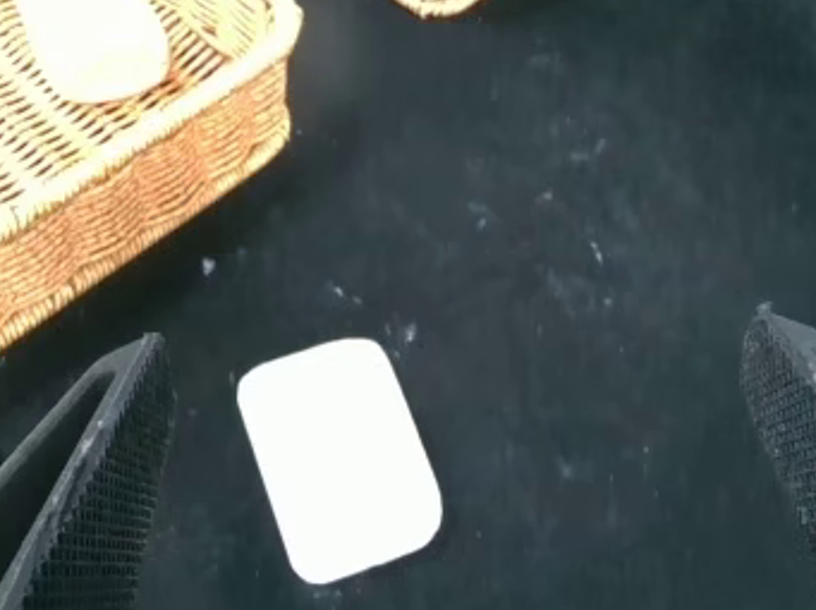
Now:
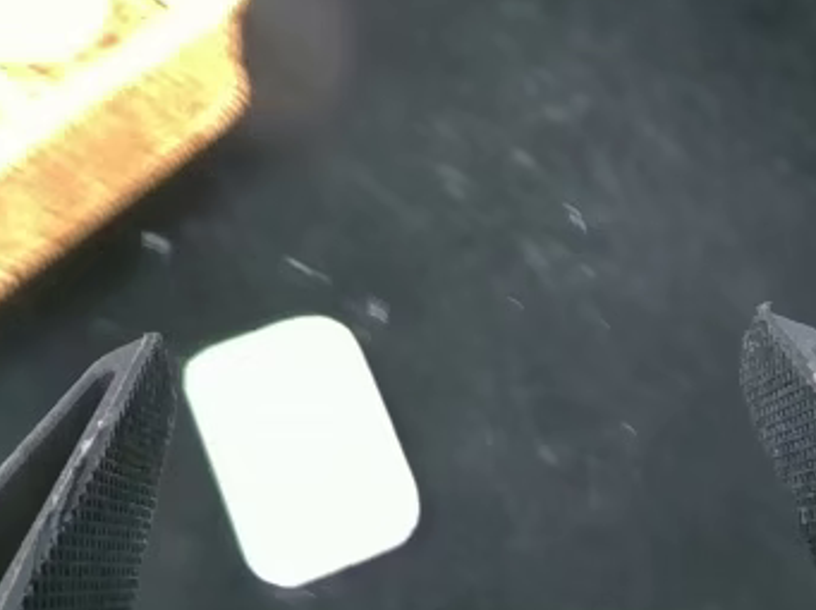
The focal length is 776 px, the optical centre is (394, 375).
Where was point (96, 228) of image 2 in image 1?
[158, 253]
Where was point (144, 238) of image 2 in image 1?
[203, 263]
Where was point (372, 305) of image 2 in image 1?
[407, 329]
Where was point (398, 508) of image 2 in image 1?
[422, 513]
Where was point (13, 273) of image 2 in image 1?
[79, 291]
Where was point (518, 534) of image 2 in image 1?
[538, 545]
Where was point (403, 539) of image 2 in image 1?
[425, 543]
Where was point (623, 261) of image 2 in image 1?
[640, 293]
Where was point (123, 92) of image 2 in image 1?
[186, 131]
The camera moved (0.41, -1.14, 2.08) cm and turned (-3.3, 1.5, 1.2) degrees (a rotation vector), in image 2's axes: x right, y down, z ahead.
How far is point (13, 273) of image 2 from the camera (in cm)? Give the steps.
Same point in image 1: (79, 291)
Lens distortion: small
Corrected for the turn = (79, 291) rotated by (3.3, -1.5, -1.2) degrees = (50, 251)
Disparity in x = 50 - 13 = 37 px
Pixels from centre = 50 - 394 = -344 px
Depth = (focal length · move right - pixels from centre · move ahead) / disparity = (776 · 0.41 - (-344) · 2.08) / 37 = (318.16 - (-715.52)) / 37 = 1033.68 / 37 = 27.9 cm
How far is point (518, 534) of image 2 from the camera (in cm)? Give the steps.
Same point in image 1: (538, 545)
Lens distortion: small
Corrected for the turn = (538, 545) rotated by (3.3, -1.5, -1.2) degrees = (519, 495)
Disparity in y = 495 - 534 = -39 px
Pixels from centre = 495 - 375 = 120 px
Depth = (focal length · move down - pixels from centre · move ahead) / disparity = (776 · (-1.14) - 120 · 2.08) / (-39) = (-884.64 - 249.6) / (-39) = -1134.24 / (-39) = 29.1 cm
